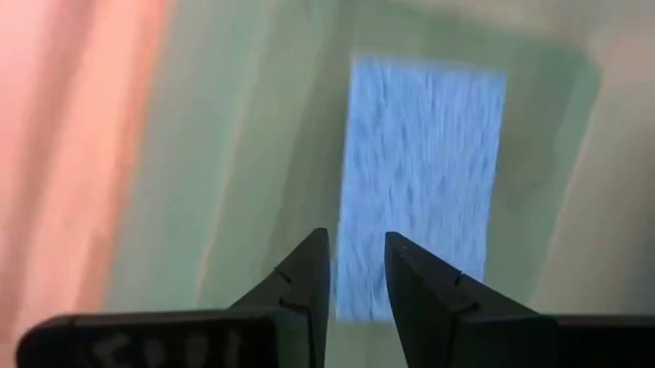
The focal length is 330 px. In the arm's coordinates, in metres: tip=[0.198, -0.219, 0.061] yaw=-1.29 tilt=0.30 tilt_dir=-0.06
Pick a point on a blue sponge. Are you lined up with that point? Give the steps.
Blue sponge: pixel (426, 105)
Where the gripper would land: (354, 237)
Offset right in the picture ~ 0.025 m
Offset up in the picture ~ 0.047 m
Picture right, in the arm's axes = (cos(yaw), sin(yaw)) = (cos(-1.29), sin(-1.29)) = (0.277, -0.961)
Picture up, in the arm's axes = (-sin(yaw), cos(yaw)) = (0.961, 0.277)
Move = offset right * picture right + offset up * picture up = 0.025 * (0.277, -0.961) + 0.047 * (0.961, 0.277) = (0.052, -0.011) m
New position = tip + move = (0.198, -0.219) + (0.052, -0.011) = (0.250, -0.230) m
Distance to move = sqrt(0.052**2 + (-0.011)**2) = 0.053 m
Lined up (within 0.02 m)? 0.053 >= 0.02, so no
